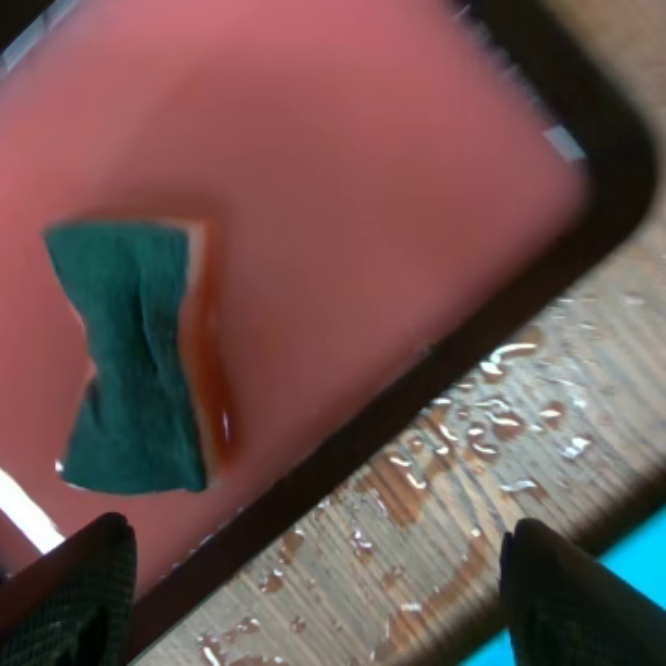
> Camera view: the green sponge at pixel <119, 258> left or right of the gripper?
left
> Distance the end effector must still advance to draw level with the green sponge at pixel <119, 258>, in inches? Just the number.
4.1
